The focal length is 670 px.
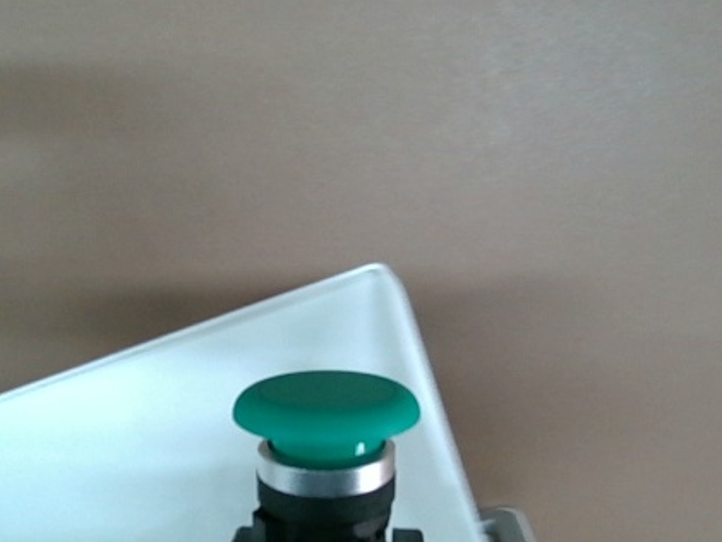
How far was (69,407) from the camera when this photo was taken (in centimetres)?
25.7

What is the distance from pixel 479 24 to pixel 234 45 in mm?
109

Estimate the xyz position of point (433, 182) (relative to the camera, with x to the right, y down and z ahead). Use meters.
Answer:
(0.033, -0.040, 0.307)

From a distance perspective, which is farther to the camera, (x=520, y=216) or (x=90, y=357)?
(x=90, y=357)

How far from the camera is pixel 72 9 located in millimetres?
310

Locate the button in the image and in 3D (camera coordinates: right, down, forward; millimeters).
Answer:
[328,412], at (-6, 27, 124)

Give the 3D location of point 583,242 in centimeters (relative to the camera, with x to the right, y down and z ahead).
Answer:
(10.3, -1.3, 30.5)

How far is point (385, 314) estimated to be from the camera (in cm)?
24.8

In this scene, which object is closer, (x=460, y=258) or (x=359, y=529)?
(x=359, y=529)

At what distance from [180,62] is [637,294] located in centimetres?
23.4

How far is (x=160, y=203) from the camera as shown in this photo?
1.041 ft

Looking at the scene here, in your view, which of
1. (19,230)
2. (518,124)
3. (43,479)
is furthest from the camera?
(19,230)

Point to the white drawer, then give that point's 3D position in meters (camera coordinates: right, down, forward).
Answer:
(81, 481), at (-0.112, 0.084, 0.261)

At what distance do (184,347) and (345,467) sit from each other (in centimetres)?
14.8

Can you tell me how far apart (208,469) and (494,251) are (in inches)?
6.25

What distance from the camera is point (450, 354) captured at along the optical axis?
31.6 cm

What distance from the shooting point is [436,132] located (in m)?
0.304

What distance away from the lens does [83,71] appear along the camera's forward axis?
313 millimetres

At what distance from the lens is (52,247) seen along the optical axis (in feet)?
1.063
